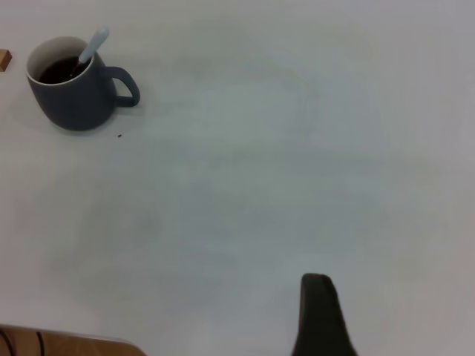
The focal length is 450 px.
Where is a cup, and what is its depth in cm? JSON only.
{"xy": [75, 99], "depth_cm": 53.5}
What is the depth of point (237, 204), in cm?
53.4
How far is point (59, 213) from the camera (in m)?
0.53
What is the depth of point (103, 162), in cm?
56.6
